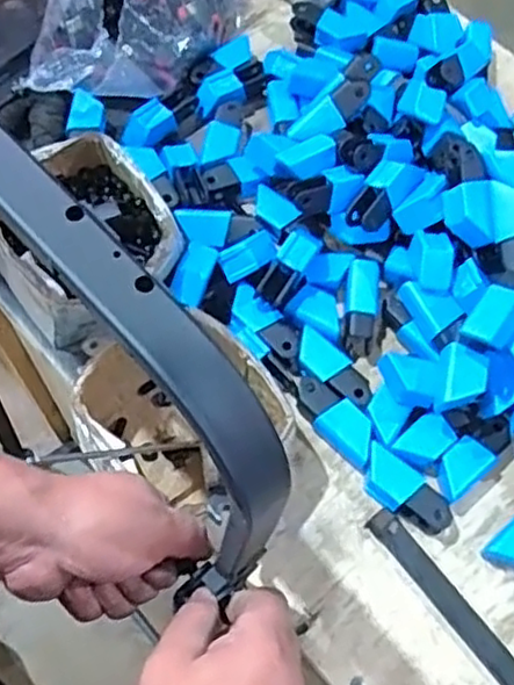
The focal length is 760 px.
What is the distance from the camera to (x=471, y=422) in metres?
0.651

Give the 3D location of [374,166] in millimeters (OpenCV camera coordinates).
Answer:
(106, -159, 680)

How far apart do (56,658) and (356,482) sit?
30.97 inches

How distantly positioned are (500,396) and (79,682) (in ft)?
2.923

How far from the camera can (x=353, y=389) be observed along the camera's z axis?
65.6 cm

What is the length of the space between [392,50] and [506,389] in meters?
0.384

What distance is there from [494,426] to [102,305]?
0.422 meters

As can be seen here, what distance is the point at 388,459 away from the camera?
634 millimetres

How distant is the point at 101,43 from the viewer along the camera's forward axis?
2.331 feet

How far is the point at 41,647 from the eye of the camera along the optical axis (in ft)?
3.954

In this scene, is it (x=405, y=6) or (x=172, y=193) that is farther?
(x=405, y=6)

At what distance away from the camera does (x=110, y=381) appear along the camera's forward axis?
644 mm

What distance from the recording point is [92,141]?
67.7cm

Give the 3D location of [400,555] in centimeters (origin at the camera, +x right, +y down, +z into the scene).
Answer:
(11.5, 17.0, 61.8)

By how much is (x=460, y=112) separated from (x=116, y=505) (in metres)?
0.524

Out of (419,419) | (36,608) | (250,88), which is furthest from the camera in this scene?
(36,608)

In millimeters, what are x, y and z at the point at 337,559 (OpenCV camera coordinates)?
(64, 172, 614)

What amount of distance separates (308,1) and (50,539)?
66.1 cm

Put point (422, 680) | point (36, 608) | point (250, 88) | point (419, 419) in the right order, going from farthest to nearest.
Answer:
point (36, 608)
point (250, 88)
point (419, 419)
point (422, 680)

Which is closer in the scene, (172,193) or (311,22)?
(172,193)

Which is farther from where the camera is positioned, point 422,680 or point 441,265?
point 441,265

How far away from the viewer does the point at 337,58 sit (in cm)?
79.1

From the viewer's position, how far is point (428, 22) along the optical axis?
80.6 cm
